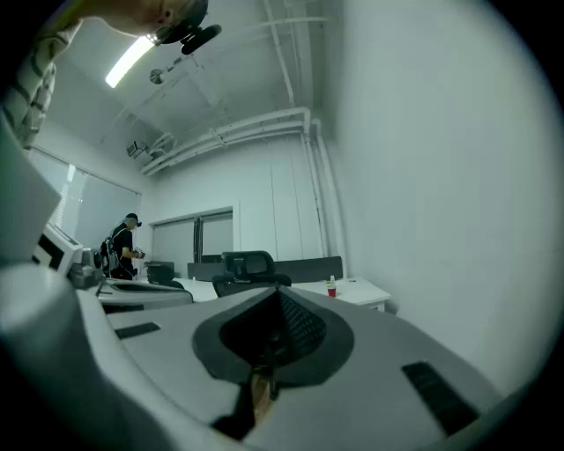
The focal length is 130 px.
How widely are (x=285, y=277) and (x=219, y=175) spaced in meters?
1.860

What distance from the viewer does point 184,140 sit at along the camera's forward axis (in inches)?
85.91

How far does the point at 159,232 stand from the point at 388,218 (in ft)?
11.569

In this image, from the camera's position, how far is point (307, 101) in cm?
175.3

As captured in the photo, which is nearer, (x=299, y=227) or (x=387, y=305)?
(x=387, y=305)

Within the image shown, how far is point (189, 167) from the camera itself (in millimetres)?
2112

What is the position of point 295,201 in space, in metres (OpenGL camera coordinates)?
(0.188, 0.266, -1.636)

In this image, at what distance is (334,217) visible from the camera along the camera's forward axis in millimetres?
1449

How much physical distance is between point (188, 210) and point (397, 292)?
2.729m

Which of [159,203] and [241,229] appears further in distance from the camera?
[159,203]

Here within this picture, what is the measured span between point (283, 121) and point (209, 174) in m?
1.463

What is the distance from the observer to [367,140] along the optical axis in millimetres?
930

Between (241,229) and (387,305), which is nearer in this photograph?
(387,305)

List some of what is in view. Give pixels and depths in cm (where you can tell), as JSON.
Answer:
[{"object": "cup", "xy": [330, 289], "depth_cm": 87.5}, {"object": "person", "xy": [123, 247]}]

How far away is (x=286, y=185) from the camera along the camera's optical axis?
5.573ft

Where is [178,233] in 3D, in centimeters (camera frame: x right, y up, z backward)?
(-181.7, -19.9, -205.1)

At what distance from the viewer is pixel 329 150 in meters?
1.708

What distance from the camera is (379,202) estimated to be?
95.5cm
